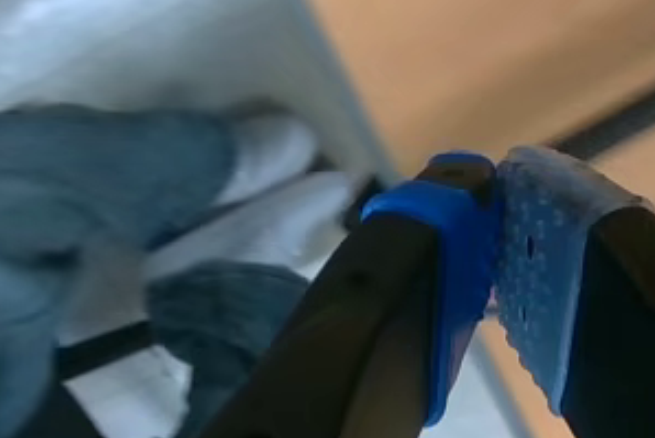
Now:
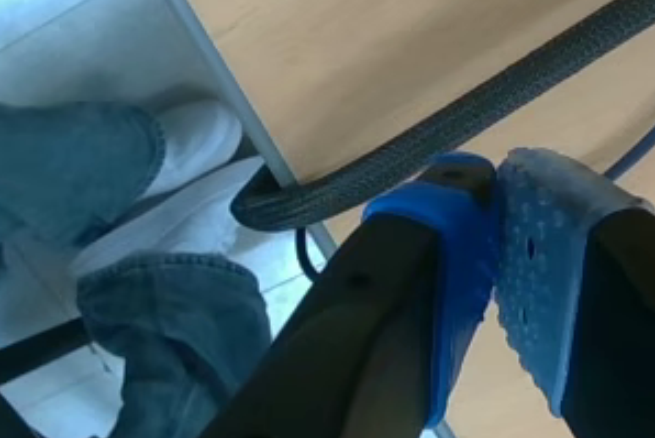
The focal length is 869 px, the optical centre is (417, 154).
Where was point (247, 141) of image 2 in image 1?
[320, 156]
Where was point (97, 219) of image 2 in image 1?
[169, 224]
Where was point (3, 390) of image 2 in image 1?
[68, 386]
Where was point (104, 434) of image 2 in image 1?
[167, 437]
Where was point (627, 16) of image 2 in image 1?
out of view
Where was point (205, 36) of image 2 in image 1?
[332, 51]
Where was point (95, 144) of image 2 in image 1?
[174, 151]
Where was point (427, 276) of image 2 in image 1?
on the gripper
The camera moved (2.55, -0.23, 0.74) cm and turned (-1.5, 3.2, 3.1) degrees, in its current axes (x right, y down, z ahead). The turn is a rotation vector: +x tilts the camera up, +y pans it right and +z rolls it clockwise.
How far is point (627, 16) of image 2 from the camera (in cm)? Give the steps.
Match in image 1: out of view, so can't triangulate
Depth ≈ 28.6 cm
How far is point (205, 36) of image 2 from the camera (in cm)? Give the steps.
Match in image 1: (332, 51)
Lens distortion: small
Without the rotation = (332, 51) rotated by (1.5, -3.2, -3.1) degrees = (276, 33)
Shift in x = 276 - 205 = 71 px
Pixels from centre = 276 - 417 = -141 px
Depth = (focal length * move right - pixels from centre * move ahead) / shift = (869 * 2.55 - (-141) * 0.74) / 71 = (2215.95 - (-104.34)) / 71 = 2320.29 / 71 = 32.7 cm
